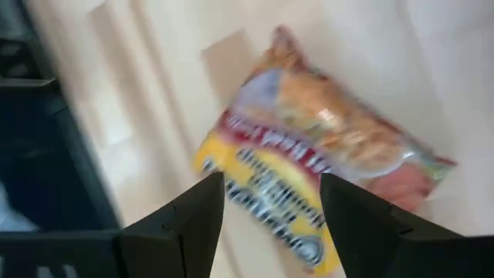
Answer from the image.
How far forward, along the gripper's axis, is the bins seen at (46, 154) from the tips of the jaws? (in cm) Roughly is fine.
13 centimetres
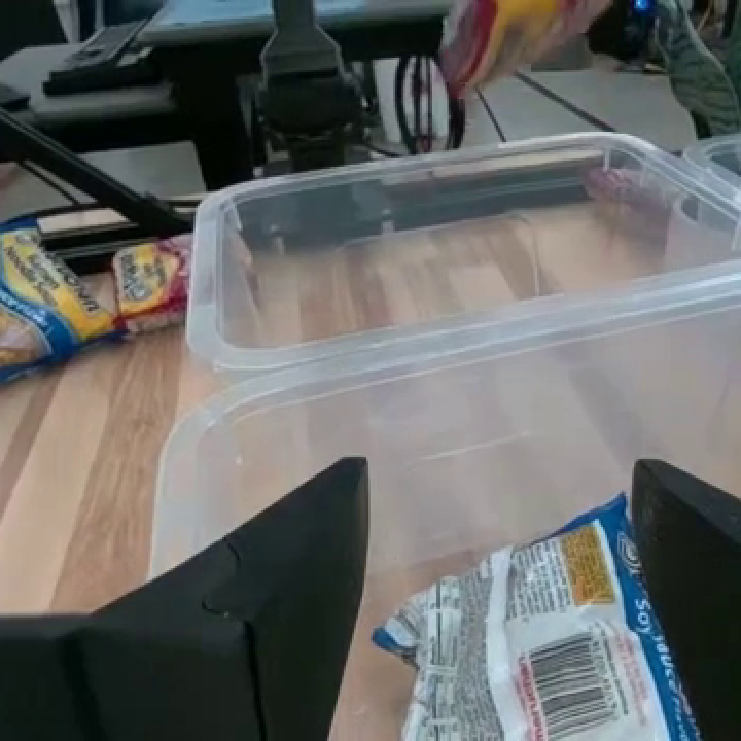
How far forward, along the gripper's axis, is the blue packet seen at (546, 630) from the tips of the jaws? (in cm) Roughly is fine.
8 centimetres
